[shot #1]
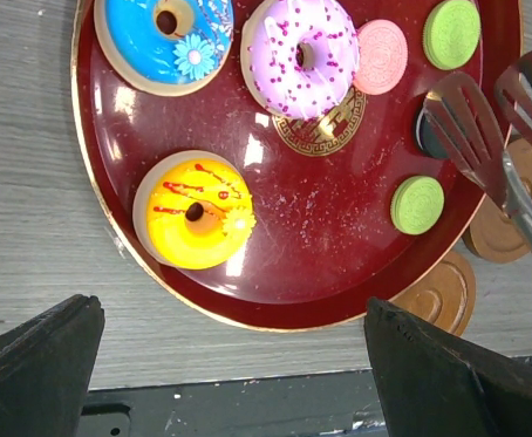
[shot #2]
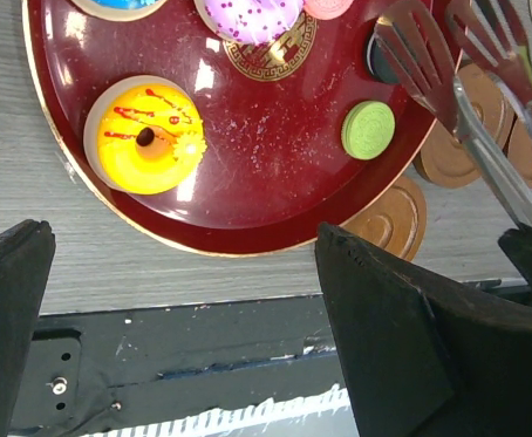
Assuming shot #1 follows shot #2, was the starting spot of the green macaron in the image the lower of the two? no
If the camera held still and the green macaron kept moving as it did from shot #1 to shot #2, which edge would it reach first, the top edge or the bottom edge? the top edge
